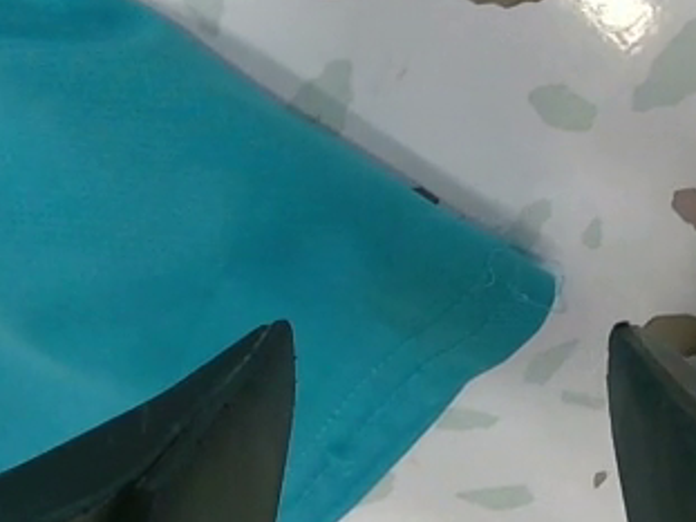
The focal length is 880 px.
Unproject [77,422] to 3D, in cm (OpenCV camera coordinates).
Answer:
(-6.0, 3.6, 20.8)

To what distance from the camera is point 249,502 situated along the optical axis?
11.8 cm

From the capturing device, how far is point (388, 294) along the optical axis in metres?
0.19

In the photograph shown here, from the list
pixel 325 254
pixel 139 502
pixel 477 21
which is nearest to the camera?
pixel 139 502

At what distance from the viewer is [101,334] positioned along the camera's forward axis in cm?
19.7

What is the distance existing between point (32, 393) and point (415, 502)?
0.303ft

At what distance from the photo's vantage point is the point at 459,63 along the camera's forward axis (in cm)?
16.6

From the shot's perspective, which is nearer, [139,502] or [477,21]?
[139,502]

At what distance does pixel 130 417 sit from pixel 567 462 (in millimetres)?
136

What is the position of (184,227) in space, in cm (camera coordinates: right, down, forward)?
(-3.2, -0.7, 18.3)

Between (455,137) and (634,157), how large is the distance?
0.121 ft

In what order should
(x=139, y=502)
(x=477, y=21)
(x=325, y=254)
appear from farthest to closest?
(x=325, y=254), (x=477, y=21), (x=139, y=502)

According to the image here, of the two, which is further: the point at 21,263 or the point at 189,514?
the point at 21,263

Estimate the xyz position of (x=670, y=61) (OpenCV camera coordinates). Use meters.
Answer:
(0.062, -0.039, 0.164)

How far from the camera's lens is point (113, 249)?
0.612 feet

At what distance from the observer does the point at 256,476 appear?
122 mm

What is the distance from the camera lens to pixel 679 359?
0.393 feet

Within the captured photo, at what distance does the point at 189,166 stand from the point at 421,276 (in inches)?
2.04

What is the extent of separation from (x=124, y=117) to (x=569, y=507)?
140mm

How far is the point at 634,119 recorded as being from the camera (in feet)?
0.56

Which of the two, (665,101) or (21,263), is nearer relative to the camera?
(665,101)

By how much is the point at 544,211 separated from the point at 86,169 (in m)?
0.09

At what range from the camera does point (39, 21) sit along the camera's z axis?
16.5cm
